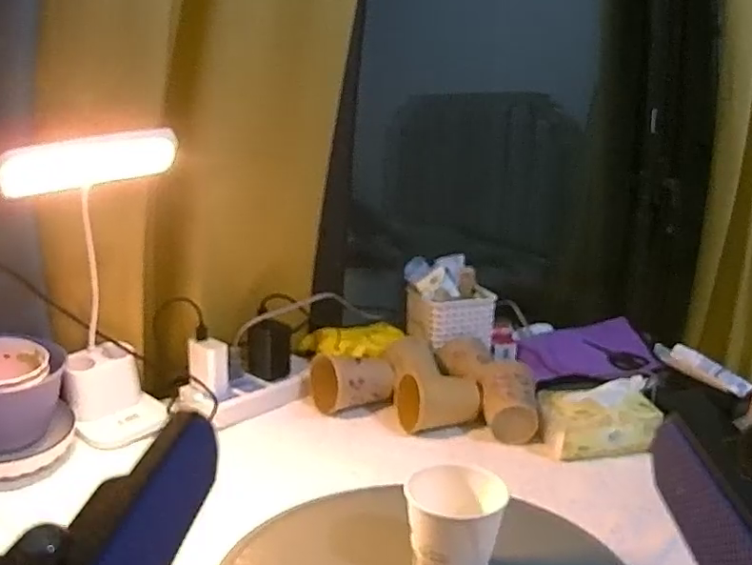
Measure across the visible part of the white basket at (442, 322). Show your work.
Real size ≈ 12.2 cm
Edge pixels: (406, 318), (494, 316)
Size in the image = √((494 - 406)² + (318 - 316)²) = 88 px
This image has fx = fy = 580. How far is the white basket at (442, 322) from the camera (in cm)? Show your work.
Distance = focal length · real size / size in the image = 580 · 12.2 / 88 = 80.4 cm
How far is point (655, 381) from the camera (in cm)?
73.6
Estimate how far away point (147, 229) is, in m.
0.595
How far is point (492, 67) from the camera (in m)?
1.105
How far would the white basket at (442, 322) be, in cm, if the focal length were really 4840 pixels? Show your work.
Distance = focal length · real size / size in the image = 4840 · 12.2 / 88 = 671.0 cm
